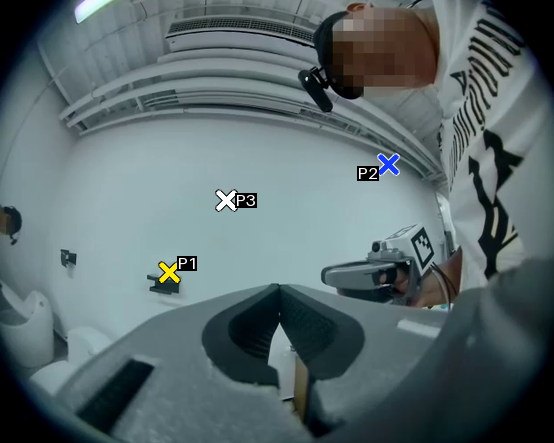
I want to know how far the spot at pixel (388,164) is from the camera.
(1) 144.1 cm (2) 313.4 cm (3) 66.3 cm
(1)
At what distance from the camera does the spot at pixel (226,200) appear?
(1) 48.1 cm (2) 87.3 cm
(2)
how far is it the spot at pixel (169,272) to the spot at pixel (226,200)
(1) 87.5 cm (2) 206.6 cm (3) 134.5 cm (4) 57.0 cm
(4)
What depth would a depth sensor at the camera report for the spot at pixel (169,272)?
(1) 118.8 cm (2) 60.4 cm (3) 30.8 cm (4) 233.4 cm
(2)
